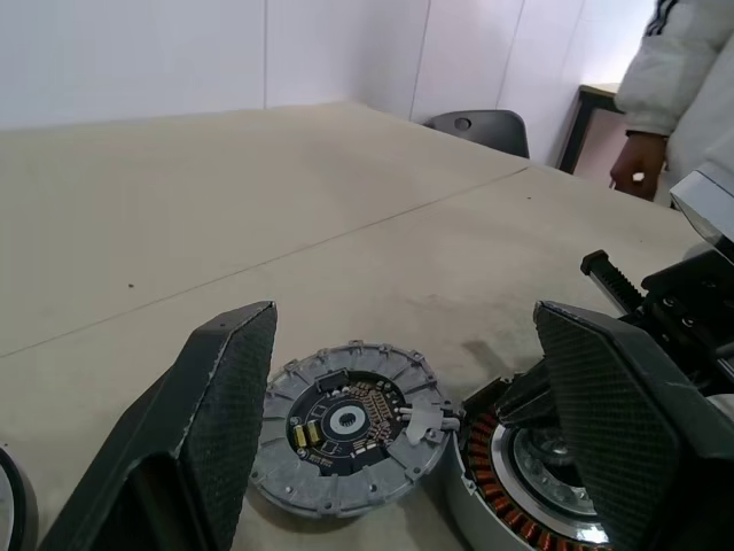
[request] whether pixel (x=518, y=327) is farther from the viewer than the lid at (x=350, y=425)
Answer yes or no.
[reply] Yes
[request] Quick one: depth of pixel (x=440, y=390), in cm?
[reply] About 16.9 centimeters from the camera.
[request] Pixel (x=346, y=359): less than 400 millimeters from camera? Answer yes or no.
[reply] Yes
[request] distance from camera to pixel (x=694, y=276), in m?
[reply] About 0.160 meters.
